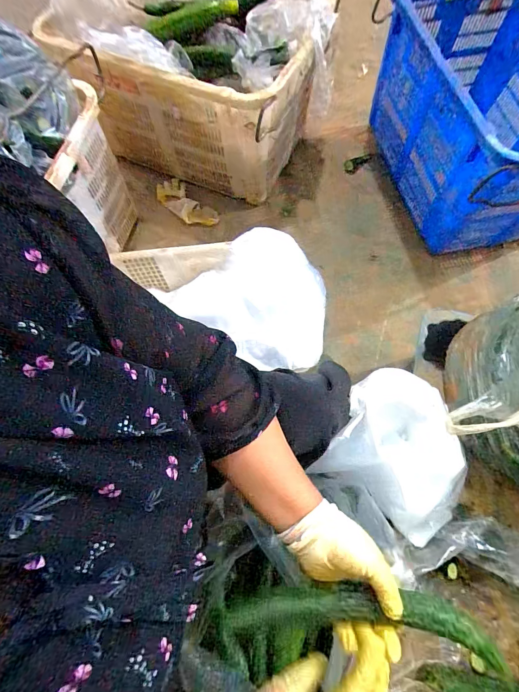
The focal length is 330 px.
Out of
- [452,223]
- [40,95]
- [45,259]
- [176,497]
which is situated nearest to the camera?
[45,259]

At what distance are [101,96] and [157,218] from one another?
316mm

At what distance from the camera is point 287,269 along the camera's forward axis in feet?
2.55

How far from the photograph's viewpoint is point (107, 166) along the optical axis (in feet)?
2.61

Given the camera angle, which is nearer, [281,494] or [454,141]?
[281,494]

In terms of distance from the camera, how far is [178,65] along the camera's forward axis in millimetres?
679

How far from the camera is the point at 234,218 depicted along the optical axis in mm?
1043

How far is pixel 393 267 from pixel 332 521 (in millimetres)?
805

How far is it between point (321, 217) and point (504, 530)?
34.72 inches

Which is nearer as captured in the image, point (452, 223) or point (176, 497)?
point (176, 497)

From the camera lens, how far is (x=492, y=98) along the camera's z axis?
118.5 cm

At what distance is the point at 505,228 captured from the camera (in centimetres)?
86.9

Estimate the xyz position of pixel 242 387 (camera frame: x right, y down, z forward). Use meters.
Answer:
(-0.018, 0.045, 0.355)

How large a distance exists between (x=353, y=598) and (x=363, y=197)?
1.05m

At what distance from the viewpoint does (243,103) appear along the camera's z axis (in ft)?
2.23

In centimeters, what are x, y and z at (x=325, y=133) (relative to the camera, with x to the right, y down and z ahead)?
(21.3, -68.9, 106.1)

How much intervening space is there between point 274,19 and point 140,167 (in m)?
0.53

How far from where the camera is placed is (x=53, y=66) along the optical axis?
62.8cm

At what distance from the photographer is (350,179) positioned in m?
1.07

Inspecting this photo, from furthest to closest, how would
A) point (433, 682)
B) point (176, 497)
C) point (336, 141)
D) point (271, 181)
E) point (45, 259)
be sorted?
1. point (336, 141)
2. point (271, 181)
3. point (433, 682)
4. point (176, 497)
5. point (45, 259)

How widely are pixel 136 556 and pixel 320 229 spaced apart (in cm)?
98.2

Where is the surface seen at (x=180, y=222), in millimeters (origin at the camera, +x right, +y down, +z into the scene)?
(-246, -388, 1025)

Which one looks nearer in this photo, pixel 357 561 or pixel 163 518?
pixel 163 518
